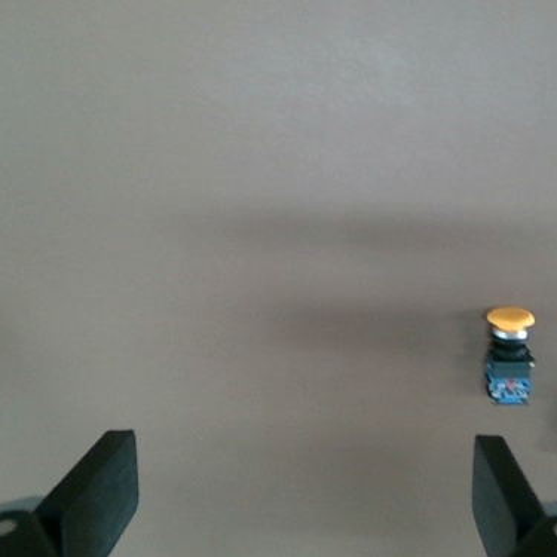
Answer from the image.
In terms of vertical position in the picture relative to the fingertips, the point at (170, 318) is further up.
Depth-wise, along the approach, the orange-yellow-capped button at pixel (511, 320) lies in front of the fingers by 315 millimeters.
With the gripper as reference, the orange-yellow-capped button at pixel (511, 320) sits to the right.
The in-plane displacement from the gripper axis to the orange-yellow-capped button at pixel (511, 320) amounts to 151 millimeters right and 45 millimeters down.
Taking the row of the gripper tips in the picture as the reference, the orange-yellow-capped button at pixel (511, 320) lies above it.
